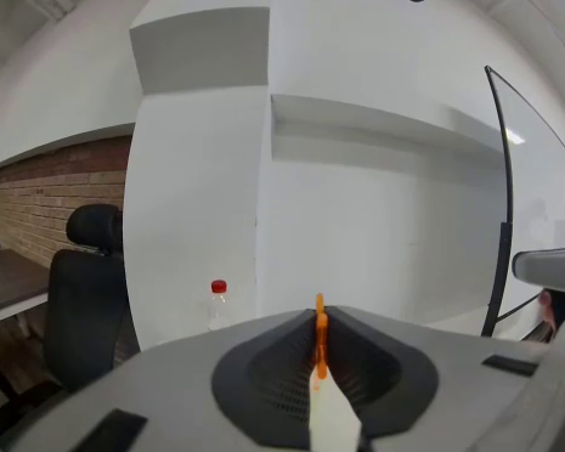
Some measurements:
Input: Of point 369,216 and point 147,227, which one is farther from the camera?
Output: point 369,216
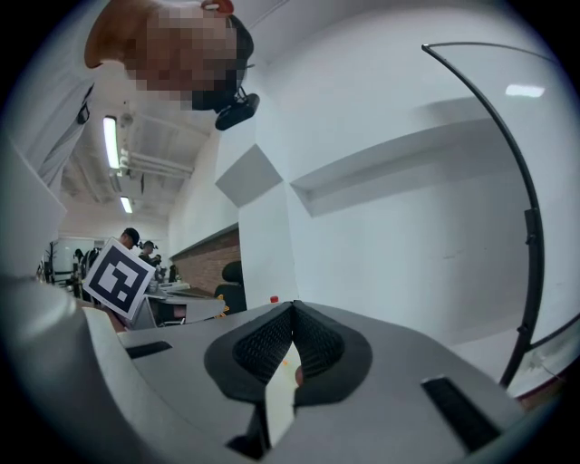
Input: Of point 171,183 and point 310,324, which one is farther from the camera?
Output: point 171,183
